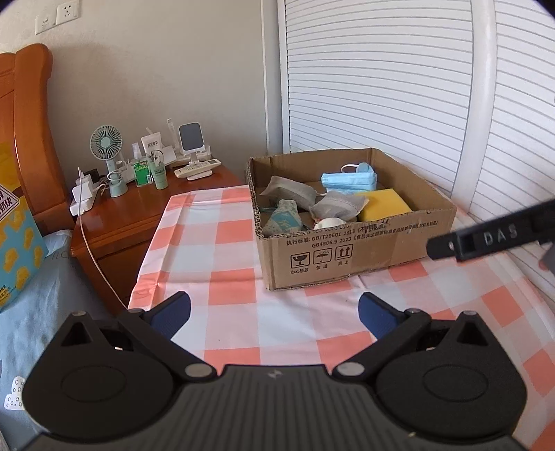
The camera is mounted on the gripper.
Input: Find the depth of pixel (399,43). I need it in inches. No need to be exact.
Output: 17 in.
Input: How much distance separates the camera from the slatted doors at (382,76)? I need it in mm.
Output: 533 mm.
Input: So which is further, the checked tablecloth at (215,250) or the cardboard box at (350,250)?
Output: The checked tablecloth.
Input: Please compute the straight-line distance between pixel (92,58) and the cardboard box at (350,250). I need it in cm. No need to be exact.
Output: 94 cm.
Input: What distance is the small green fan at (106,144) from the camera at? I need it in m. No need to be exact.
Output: 0.58 m.
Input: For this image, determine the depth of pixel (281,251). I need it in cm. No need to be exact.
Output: 25 cm.
